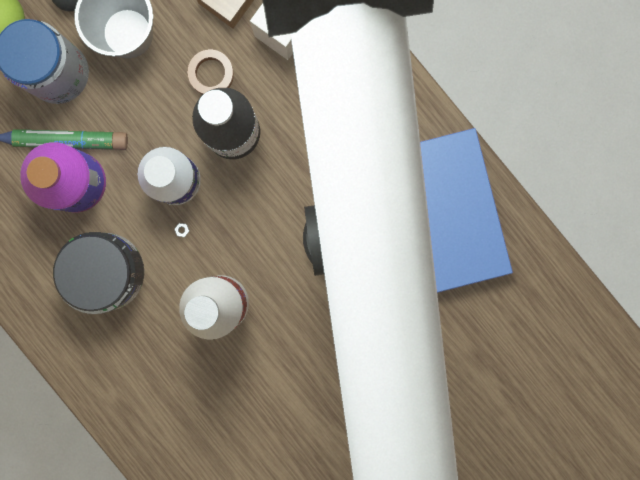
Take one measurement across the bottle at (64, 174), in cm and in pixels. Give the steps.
True size ≈ 6.2 cm
Edges: (53, 208), (73, 148)
Apparent size = √((73 − 53)² + (208 − 148)²) = 63 px
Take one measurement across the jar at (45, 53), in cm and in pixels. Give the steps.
True size ≈ 6.6 cm
Edges: (25, 90), (58, 32)
Apparent size = √((58 − 25)² + (90 − 32)²) = 67 px
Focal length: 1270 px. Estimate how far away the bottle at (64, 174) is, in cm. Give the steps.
Distance = focal length × true size / apparent size = 1270 × 6.2 / 63 = 125.0 cm
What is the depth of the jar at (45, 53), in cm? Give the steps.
Distance = focal length × true size / apparent size = 1270 × 6.6 / 67 = 125.1 cm
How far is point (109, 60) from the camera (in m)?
1.378
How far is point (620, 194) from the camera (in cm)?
232.6
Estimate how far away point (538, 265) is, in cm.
137.6
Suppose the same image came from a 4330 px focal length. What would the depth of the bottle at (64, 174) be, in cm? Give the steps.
Distance = focal length × true size / apparent size = 4330 × 6.2 / 63 = 426.1 cm
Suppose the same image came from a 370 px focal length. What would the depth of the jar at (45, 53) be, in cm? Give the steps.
Distance = focal length × true size / apparent size = 370 × 6.6 / 67 = 36.4 cm
